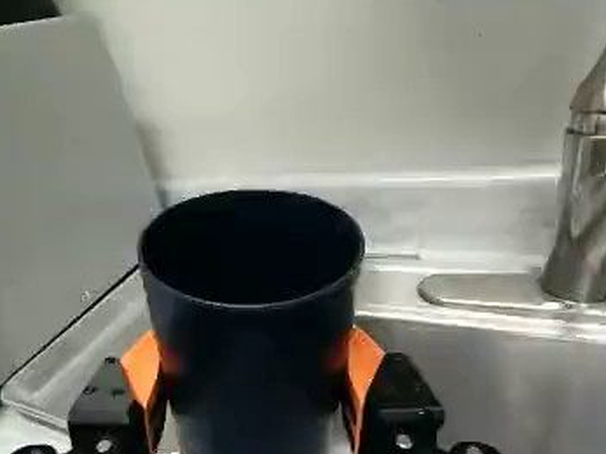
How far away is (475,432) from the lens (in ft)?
1.444

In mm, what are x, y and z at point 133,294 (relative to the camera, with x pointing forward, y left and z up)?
(522, 223, -89)

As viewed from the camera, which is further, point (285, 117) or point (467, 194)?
point (285, 117)

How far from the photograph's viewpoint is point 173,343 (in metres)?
0.111

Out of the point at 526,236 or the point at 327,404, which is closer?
the point at 327,404

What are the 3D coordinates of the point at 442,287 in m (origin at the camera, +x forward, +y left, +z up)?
(0.448, -0.141, -0.064)

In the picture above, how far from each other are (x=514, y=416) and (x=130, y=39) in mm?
626

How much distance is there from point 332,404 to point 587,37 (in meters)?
0.426

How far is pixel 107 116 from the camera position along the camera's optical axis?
48.4cm

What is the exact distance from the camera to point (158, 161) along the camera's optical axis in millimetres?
625

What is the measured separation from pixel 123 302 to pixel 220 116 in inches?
10.92

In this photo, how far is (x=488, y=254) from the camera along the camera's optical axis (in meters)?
0.496

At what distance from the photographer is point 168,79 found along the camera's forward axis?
1.833ft

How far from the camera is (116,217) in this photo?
49.8cm

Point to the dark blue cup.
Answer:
[255, 428]

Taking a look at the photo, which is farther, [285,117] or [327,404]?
[285,117]

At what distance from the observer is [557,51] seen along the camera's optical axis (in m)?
0.427

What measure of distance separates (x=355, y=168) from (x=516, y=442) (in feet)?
1.119
